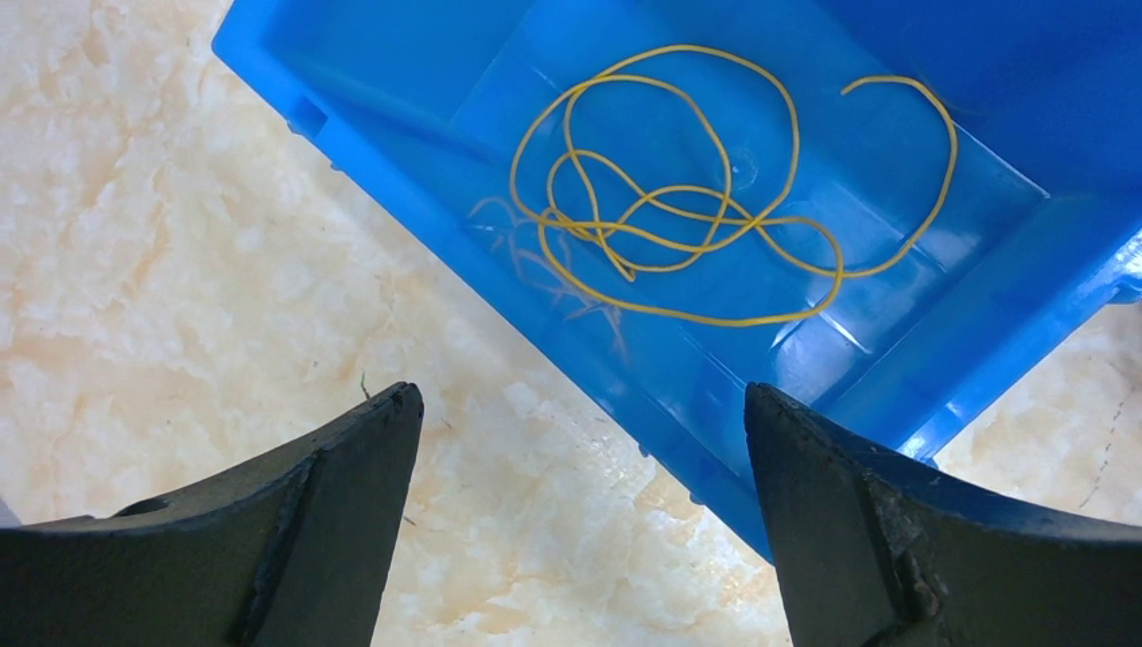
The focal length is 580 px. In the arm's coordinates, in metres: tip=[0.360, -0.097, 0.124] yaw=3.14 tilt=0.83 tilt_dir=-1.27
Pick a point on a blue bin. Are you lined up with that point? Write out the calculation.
Blue bin: at (410, 84)
Spot straight below the gripper: (580, 399)
Offset right in the image ≈ -0.086 m
Offset up in the image ≈ 0.104 m
Image right, in the arm's axes = (cos(yaw), sin(yaw)) = (cos(3.14), sin(3.14)) = (-1.000, 0.002)
Image up, in the arm's axes = (-sin(yaw), cos(yaw)) = (-0.002, -1.000)
Move = offset right × image right + offset up × image up = -0.086 × (-1.000, 0.002) + 0.104 × (-0.002, -1.000) = (0.086, -0.104) m
Goal = tip + move = (0.360, -0.097) + (0.086, -0.104) = (0.446, -0.201) m
Length of the move = √(0.086² + (-0.104)²) = 0.135 m
Lined up (within 0.02 m)? 0.135 ≥ 0.02, so no
